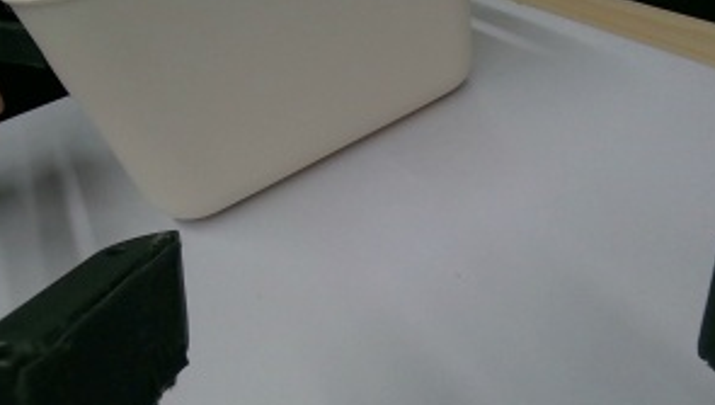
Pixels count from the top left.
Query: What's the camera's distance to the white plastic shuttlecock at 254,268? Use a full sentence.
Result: I can't see the white plastic shuttlecock here.
Query: how far between the surface at 405,224 and the surface at 357,6
Use a full sentence.
Result: A string stretched from the surface at 405,224 to the surface at 357,6 would measure 12.4 centimetres.
